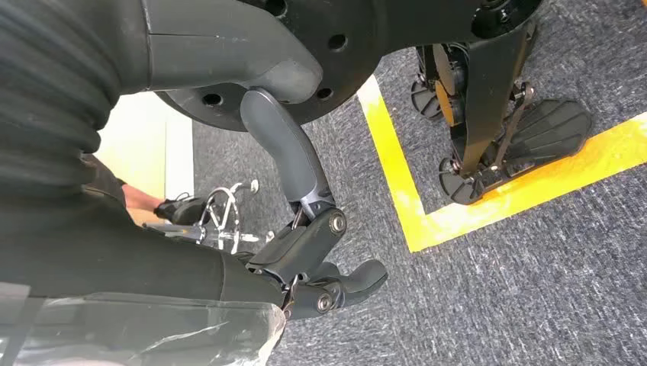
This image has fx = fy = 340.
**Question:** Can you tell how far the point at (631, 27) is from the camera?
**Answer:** about 49.2 centimetres

